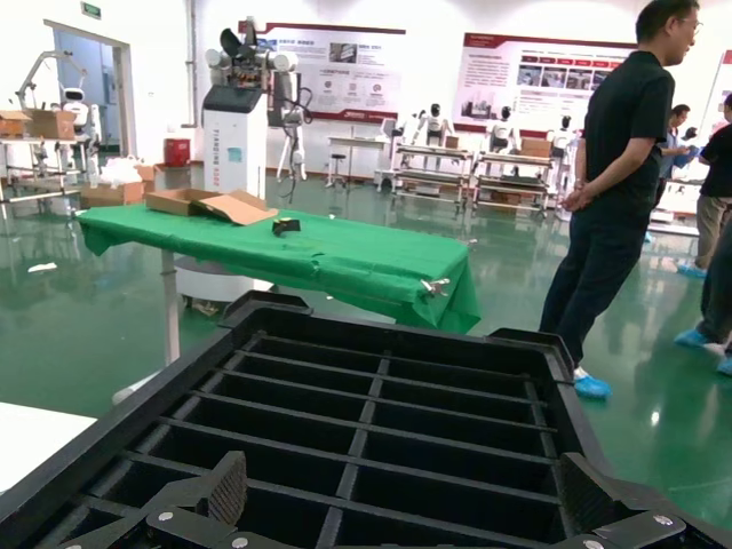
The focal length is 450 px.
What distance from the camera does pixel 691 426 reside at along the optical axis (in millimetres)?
1893

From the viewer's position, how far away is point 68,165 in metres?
4.739

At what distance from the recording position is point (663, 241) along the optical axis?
5.387 m

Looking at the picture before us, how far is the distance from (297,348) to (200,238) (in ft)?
3.031

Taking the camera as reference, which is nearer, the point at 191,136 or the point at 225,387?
the point at 225,387

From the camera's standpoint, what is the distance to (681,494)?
1510mm

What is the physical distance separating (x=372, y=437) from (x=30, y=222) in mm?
4610

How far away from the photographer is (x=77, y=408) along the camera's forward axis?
1.594 m

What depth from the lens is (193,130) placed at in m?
6.997

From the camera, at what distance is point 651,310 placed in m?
3.170

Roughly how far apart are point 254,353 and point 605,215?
1653mm

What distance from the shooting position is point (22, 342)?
2007 millimetres

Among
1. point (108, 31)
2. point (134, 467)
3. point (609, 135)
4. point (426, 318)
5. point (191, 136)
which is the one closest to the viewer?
point (134, 467)

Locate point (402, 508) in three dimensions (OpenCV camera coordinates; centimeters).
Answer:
(2.3, 15.6, 30.0)

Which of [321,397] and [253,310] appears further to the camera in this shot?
[253,310]

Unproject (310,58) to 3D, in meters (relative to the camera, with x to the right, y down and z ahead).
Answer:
(-0.842, -3.170, 6.472)

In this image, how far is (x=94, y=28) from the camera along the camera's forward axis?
17.927 feet

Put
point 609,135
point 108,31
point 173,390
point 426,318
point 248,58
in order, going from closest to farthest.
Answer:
1. point 173,390
2. point 426,318
3. point 609,135
4. point 248,58
5. point 108,31

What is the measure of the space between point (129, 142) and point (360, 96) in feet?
10.892

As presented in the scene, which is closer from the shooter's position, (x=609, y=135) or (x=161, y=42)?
(x=609, y=135)

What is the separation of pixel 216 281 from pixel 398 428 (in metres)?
2.125

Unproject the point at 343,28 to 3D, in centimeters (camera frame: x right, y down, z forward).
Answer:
(-35.0, -351.5, 627.6)

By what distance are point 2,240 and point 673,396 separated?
14.548 ft
